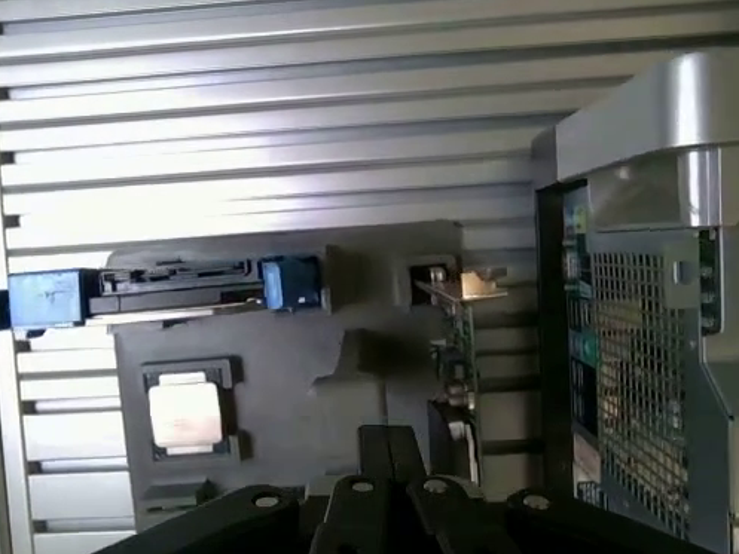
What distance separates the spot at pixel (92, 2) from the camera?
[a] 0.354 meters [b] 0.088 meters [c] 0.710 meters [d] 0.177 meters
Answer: [a] 0.354 meters
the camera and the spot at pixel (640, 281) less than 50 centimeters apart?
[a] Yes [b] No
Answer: [a] Yes
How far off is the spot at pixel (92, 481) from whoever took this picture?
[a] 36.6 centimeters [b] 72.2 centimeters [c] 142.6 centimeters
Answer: [a] 36.6 centimeters
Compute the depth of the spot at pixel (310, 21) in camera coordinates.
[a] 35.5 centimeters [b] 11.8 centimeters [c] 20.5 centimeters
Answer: [a] 35.5 centimeters
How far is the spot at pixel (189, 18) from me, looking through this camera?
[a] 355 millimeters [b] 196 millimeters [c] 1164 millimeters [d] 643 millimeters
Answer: [a] 355 millimeters
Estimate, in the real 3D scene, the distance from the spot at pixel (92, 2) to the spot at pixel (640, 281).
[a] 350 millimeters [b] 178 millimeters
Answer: [a] 350 millimeters
